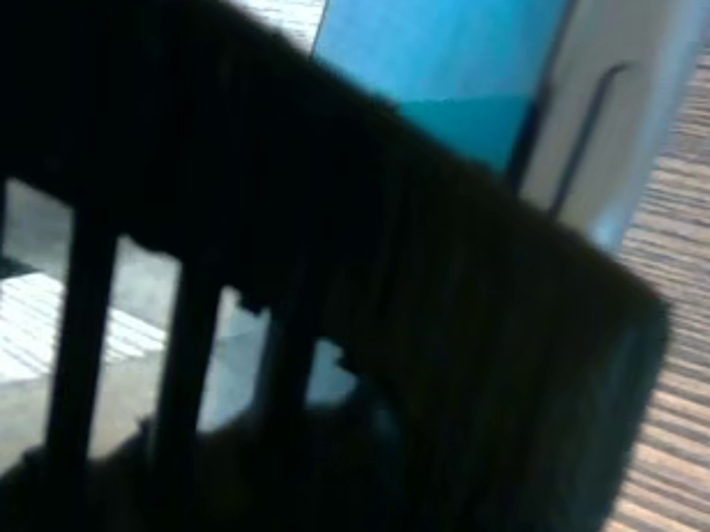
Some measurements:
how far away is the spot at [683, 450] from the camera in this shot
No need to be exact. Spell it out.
One hundred eighty-four millimetres.
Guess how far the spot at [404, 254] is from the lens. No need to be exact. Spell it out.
Thirty-three millimetres.
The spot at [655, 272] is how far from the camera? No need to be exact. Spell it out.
One hundred sixty-seven millimetres.
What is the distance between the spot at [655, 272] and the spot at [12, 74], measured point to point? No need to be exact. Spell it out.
One hundred sixty millimetres.
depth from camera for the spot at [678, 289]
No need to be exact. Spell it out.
One hundred sixty-seven millimetres.
